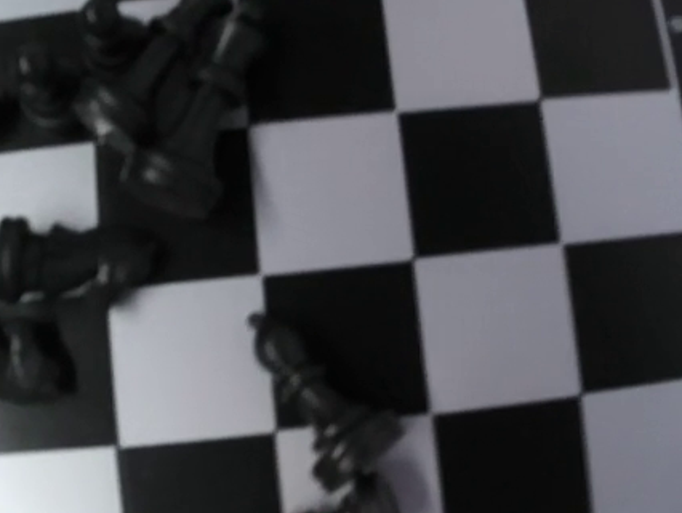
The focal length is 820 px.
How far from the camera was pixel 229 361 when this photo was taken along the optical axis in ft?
0.537

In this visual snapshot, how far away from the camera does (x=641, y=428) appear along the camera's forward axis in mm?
164

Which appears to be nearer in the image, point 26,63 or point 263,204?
point 26,63

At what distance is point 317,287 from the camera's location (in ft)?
0.545

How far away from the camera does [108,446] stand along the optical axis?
0.161 metres

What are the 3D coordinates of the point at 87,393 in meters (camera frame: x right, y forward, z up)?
(-0.052, 0.162, -0.028)

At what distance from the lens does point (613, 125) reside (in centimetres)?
17.3

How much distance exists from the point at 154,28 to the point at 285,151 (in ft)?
0.124

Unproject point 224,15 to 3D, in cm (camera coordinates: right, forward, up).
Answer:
(-2.5, 16.8, 5.1)

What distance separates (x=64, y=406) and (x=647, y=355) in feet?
0.400

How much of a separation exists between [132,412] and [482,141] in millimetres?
92

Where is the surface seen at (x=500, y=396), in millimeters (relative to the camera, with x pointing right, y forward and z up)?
(33, 164, -29)

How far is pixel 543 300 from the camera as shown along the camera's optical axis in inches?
6.57

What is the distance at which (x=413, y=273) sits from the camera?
6.58 inches

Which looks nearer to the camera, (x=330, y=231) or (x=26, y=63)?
(x=26, y=63)

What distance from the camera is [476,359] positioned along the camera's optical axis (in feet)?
0.541

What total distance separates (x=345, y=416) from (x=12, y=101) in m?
0.098

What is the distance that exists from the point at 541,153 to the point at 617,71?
27 mm

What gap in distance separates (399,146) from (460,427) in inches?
2.34

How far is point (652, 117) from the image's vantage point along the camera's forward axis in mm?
173
